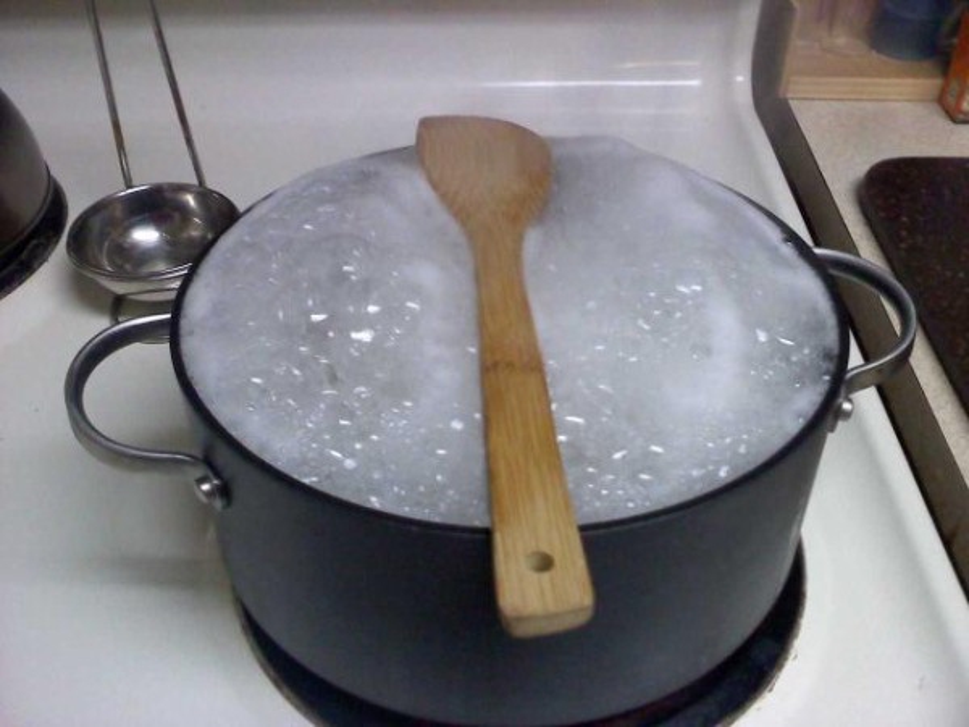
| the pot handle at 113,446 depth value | 22.7 in. |
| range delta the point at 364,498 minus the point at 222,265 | -3.3 in. |
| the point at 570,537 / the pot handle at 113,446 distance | 7.1 in. |
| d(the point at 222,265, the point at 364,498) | 5.3 in. |
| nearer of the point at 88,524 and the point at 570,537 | The point at 570,537. |
